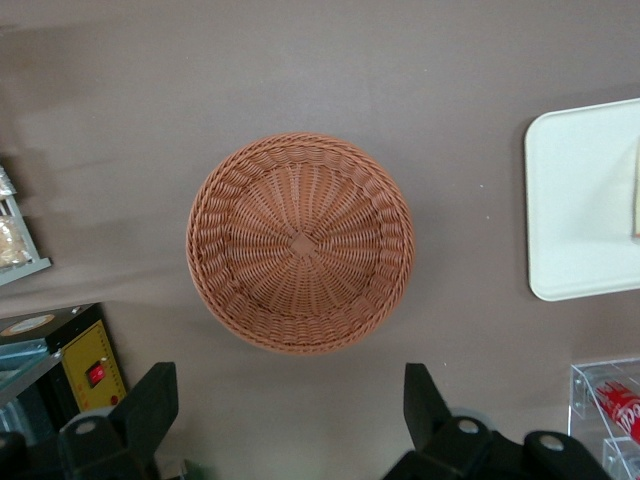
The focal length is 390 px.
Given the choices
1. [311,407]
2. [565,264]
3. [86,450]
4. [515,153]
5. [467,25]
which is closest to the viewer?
[86,450]

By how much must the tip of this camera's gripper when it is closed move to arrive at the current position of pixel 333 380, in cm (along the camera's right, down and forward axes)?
(2.9, 15.9, 44.0)

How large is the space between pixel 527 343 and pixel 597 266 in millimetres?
150

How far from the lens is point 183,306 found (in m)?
0.574

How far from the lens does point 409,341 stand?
588 millimetres

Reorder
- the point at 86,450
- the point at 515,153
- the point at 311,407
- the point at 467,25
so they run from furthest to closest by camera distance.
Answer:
the point at 311,407 > the point at 515,153 > the point at 467,25 > the point at 86,450

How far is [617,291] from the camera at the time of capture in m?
0.569

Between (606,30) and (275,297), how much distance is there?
55.2 centimetres

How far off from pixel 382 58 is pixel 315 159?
0.507 ft

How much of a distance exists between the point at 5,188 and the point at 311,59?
434 millimetres

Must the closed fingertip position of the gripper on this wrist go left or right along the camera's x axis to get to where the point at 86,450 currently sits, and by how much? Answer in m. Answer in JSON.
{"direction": "left", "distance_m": 0.046}

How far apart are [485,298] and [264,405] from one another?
14.92 inches

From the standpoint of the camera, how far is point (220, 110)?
510 mm

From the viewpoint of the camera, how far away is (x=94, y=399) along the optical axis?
0.521 m

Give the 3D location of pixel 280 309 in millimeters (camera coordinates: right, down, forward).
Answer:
(-61, 92, 558)

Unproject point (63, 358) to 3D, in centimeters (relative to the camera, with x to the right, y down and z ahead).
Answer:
(-32.1, 14.0, 47.7)

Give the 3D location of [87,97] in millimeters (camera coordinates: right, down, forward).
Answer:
(-309, -194, 506)

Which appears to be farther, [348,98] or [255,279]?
[255,279]

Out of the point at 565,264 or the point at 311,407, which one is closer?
the point at 565,264

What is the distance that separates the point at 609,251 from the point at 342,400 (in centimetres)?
45.2

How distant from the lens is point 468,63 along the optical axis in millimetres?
497

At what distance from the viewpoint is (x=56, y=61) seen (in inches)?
19.53

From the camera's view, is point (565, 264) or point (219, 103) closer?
point (219, 103)

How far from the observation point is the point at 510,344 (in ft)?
1.935

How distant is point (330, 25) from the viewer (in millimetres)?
486

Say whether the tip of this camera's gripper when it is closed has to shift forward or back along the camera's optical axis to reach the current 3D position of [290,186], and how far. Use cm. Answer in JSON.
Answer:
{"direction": "forward", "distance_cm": 36.0}

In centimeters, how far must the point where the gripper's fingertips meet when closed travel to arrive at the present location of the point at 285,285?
39.2
